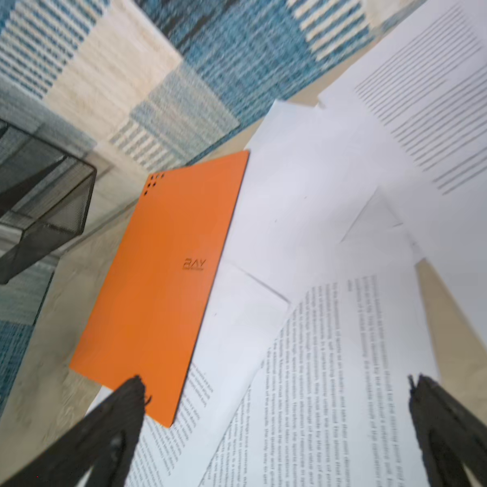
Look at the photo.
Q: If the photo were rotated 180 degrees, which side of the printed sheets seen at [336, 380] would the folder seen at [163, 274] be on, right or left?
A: right
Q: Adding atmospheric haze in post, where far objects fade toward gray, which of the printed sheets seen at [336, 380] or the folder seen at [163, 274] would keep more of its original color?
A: the printed sheets
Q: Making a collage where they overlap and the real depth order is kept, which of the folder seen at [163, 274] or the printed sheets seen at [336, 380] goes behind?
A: the folder
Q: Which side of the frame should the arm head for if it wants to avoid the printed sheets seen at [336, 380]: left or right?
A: left
